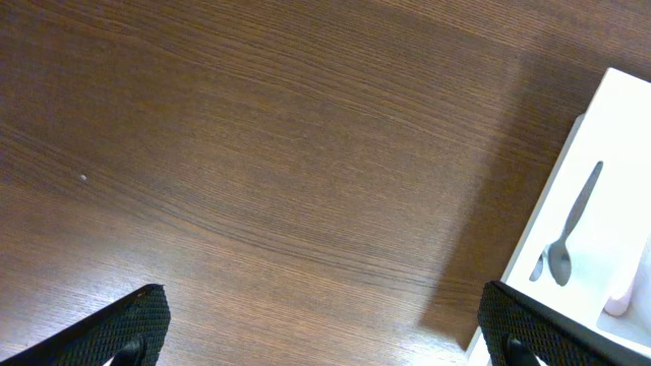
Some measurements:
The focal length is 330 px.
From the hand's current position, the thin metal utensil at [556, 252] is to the right.
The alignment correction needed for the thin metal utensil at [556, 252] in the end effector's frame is 24.1 cm right and 14.3 cm down.
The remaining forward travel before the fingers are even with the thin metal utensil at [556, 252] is 20.6 cm.
